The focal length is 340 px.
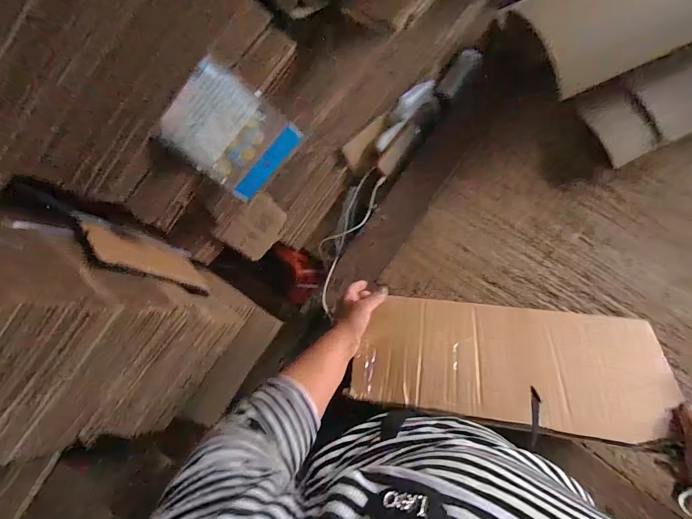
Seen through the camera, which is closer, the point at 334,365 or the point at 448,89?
the point at 334,365

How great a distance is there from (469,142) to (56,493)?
1047mm

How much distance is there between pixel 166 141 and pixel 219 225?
18.8 cm

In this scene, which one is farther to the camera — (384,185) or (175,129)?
(384,185)

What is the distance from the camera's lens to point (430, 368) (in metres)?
0.492

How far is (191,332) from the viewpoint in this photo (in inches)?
22.21

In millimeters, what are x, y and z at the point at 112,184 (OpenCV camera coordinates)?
(-307, -99, 443)

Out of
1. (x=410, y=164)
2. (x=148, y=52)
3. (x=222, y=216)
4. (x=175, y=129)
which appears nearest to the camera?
(x=148, y=52)

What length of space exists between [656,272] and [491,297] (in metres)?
0.280

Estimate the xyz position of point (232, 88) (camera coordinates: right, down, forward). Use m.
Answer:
(-0.153, -0.231, 0.455)

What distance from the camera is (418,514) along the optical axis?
0.185 m

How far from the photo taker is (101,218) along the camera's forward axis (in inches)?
20.18

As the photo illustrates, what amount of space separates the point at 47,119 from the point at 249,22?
10.05 inches

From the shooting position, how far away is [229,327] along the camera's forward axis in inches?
24.70

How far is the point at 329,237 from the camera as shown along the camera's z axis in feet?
2.407

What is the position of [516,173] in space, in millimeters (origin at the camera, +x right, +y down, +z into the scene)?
(322, -162, 639)

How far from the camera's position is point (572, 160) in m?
0.620

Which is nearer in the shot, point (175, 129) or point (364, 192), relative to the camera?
point (175, 129)

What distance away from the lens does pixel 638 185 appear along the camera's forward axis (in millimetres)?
597

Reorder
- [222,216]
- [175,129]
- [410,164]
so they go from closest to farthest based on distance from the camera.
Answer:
[175,129] < [222,216] < [410,164]

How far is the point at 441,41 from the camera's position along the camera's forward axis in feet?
2.164

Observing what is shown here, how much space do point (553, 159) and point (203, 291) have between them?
0.693 metres

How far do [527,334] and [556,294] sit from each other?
0.146 metres
